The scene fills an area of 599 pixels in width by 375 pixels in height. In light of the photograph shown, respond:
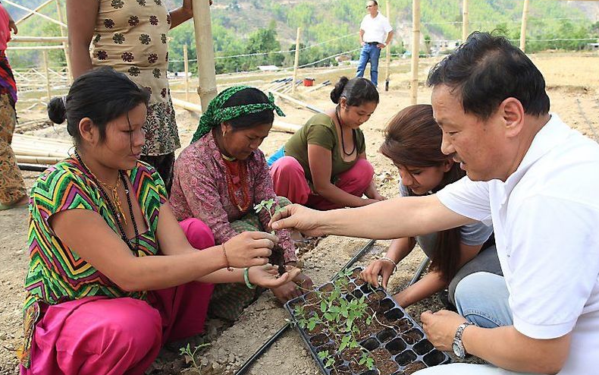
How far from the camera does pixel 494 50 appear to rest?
1274 millimetres

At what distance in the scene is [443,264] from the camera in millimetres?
2394

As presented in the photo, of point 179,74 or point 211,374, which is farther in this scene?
point 179,74

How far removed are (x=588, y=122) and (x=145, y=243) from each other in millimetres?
7343

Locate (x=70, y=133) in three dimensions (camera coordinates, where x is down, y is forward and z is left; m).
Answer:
(-0.20, 1.98, 0.88)

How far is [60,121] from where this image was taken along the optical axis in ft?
10.0

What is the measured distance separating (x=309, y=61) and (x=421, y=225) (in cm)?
2687

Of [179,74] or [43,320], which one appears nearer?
[43,320]

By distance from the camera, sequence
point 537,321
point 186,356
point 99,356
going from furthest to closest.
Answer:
point 186,356 → point 99,356 → point 537,321

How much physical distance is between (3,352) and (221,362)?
109 cm

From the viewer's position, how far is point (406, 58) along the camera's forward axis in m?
26.3

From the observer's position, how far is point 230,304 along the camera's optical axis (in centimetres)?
269

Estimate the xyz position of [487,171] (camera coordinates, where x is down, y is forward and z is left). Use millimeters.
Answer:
(-44, 1372, -531)

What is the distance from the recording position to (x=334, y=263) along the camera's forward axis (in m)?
3.16

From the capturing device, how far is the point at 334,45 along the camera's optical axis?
4013 centimetres

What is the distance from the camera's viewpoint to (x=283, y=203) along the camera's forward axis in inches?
103

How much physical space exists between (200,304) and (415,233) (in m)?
1.07

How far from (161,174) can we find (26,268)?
115 centimetres

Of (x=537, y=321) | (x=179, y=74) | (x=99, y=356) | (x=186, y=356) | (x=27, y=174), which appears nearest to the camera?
(x=537, y=321)

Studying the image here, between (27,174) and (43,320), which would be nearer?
(43,320)

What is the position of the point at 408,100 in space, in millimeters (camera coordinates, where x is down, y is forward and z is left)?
(-1820, 10344, -2283)

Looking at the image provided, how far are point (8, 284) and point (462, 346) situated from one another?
279cm

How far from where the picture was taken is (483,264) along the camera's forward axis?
2322 mm
